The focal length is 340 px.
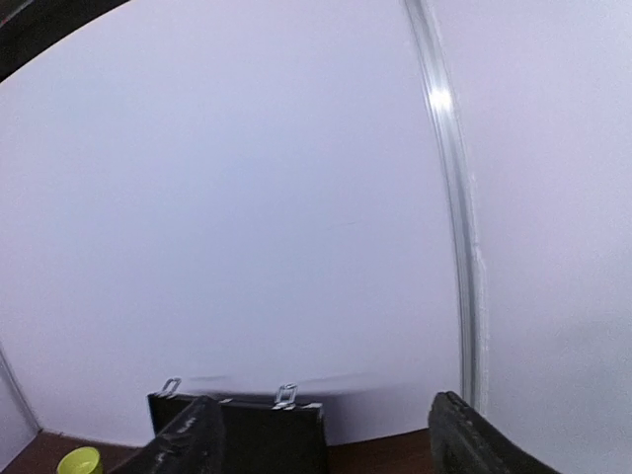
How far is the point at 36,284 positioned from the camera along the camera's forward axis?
575mm

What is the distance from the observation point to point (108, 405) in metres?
0.616

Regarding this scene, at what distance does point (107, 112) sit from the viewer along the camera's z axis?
495 millimetres

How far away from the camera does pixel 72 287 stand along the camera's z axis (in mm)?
568

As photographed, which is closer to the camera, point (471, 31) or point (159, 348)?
point (471, 31)

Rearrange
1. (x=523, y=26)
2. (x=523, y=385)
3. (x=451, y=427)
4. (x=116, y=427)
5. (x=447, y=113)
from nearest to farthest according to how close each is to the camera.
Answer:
(x=451, y=427) → (x=523, y=26) → (x=523, y=385) → (x=447, y=113) → (x=116, y=427)

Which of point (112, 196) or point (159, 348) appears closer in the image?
point (112, 196)

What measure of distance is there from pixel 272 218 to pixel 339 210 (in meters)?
0.105

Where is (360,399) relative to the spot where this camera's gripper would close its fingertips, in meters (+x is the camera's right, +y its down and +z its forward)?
(0.072, 0.247, 0.469)

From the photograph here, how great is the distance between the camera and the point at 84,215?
53.7 centimetres

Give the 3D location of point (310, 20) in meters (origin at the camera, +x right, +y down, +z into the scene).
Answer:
(-0.015, -0.333, 0.449)

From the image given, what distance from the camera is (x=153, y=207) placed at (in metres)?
0.526

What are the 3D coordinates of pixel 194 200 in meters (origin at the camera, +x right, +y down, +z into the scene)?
(-0.207, -0.054, 0.521)

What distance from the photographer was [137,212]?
0.530m

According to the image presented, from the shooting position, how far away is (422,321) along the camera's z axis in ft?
1.767

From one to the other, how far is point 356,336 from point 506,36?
0.486m

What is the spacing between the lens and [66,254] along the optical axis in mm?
556

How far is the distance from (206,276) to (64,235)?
33.7cm

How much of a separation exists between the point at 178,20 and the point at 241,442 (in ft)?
2.251

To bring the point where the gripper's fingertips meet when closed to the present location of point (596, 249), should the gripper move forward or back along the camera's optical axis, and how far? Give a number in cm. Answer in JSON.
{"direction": "forward", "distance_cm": 11.6}

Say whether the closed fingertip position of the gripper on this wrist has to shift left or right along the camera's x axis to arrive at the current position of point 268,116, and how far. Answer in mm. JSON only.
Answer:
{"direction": "left", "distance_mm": 82}

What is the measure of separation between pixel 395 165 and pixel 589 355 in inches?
14.61

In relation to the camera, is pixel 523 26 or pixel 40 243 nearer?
pixel 523 26

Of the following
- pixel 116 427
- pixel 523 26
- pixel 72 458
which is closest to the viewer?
pixel 523 26

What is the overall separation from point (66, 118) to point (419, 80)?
650mm

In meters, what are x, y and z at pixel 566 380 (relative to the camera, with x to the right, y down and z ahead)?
(0.245, 0.146, 0.249)

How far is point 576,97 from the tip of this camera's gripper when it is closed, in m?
0.281
